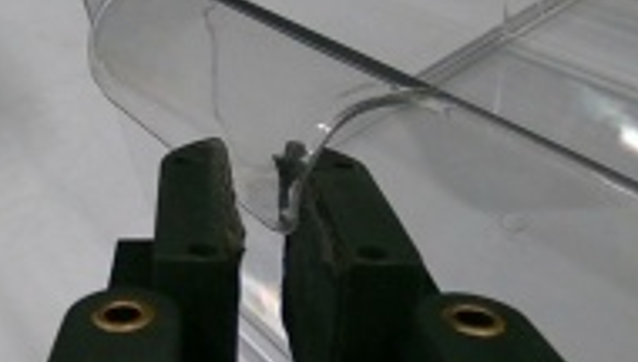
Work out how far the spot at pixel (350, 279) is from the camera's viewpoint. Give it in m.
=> 0.078 metres
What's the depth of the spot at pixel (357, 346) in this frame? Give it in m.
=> 0.081 metres
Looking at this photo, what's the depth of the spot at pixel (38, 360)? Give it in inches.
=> 7.6 inches
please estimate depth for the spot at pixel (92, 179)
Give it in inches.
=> 10.1 inches
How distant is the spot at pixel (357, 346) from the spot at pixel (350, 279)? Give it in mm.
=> 8 millimetres
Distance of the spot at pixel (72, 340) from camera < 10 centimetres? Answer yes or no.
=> Yes
